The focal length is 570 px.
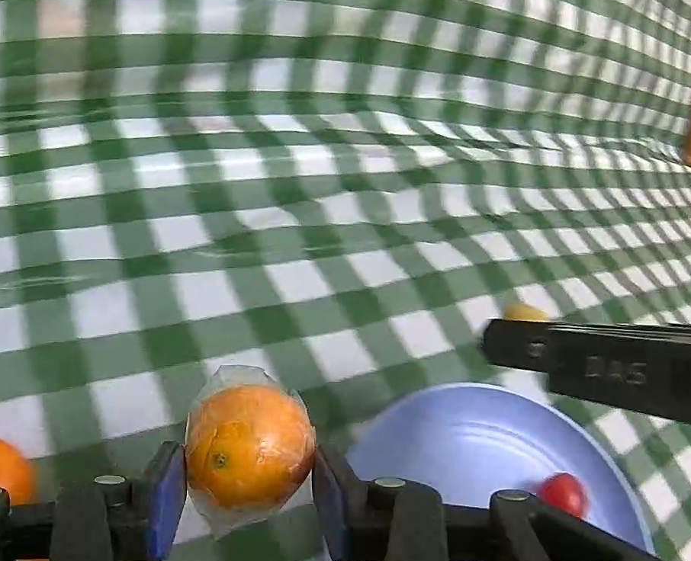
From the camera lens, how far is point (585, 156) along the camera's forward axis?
644mm

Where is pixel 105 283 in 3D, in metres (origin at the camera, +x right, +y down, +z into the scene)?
(-0.134, 0.001, 0.300)

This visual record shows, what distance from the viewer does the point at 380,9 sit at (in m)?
0.481

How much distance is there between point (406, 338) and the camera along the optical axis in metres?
0.350

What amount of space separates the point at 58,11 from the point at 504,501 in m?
0.409

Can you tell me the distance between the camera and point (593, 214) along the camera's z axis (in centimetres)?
58.4

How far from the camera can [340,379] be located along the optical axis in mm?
312

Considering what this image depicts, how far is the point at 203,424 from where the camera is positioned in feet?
0.442

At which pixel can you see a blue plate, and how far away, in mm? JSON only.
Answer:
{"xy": [466, 441], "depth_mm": 305}

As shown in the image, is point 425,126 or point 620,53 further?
point 620,53

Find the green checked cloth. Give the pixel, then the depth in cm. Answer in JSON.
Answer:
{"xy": [191, 191], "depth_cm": 37.8}

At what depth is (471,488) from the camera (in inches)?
11.27

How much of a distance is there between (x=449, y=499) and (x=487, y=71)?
18.74 inches

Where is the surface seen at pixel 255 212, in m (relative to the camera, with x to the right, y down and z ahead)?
(-0.061, -0.047, 0.384)

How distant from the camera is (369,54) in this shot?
1.671 ft

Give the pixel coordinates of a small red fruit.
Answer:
(562, 492)

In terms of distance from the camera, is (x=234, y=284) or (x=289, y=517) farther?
(x=234, y=284)

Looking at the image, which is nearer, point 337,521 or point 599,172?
point 337,521

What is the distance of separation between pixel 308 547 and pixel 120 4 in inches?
14.99

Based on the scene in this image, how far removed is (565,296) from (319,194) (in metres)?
0.215
